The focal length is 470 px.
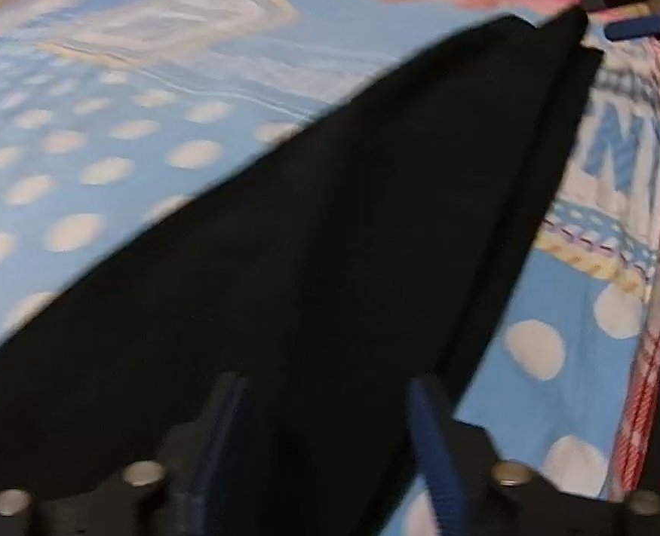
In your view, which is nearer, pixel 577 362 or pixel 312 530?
pixel 312 530

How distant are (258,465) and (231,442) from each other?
0.05 metres

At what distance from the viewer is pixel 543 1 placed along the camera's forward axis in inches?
23.38

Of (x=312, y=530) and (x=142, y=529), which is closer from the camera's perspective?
(x=142, y=529)

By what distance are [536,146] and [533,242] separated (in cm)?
7.9

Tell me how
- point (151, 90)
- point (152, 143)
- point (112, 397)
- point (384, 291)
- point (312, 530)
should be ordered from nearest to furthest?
point (312, 530) → point (112, 397) → point (384, 291) → point (152, 143) → point (151, 90)

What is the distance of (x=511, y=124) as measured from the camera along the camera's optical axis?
10.91 inches

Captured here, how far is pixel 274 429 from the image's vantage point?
0.15 m

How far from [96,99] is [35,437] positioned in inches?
12.59

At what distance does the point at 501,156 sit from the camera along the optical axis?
0.26 m

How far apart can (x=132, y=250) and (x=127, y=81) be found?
264 millimetres

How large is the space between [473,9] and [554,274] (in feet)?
1.40

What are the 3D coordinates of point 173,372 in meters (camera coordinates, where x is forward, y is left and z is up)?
(0.160, 0.058, -0.038)

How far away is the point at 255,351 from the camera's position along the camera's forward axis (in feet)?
0.55

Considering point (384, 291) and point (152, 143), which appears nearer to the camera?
point (384, 291)

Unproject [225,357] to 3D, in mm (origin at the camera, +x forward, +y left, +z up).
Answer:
(166, 39, -33)

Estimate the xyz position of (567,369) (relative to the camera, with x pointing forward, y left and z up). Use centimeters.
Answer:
(18.4, -10.7, -4.5)

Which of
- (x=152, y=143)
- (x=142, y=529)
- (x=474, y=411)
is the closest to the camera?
(x=142, y=529)

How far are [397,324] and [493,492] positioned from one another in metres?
0.12

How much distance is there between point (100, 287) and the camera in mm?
182

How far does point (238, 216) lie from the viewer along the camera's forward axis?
8.64 inches

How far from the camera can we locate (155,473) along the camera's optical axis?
7.4cm

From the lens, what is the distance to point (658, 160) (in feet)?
0.84
